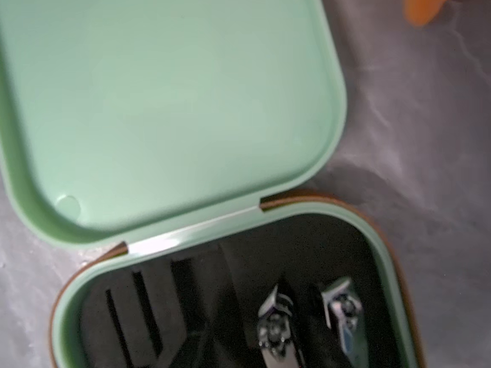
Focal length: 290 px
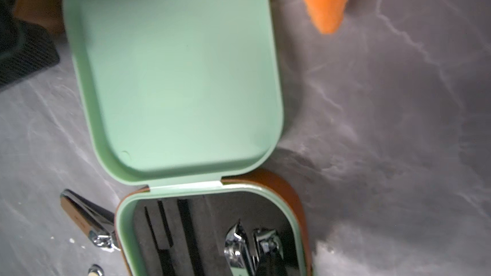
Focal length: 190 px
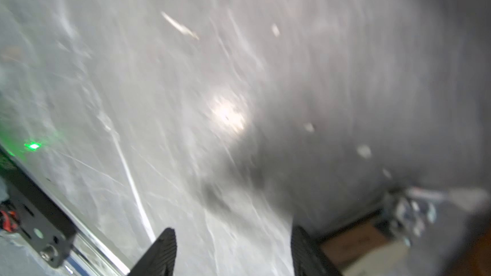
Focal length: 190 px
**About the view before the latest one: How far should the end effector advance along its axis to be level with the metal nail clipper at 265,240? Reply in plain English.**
For the fingertips to be even with the metal nail clipper at 265,240, the arm must advance 1 centimeter.

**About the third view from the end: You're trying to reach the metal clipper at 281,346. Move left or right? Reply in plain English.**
The side of the gripper that the metal clipper at 281,346 is on is the right.

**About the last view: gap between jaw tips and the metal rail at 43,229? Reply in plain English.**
Straight-line range from the fingertips to the metal rail at 43,229: 18 centimeters.

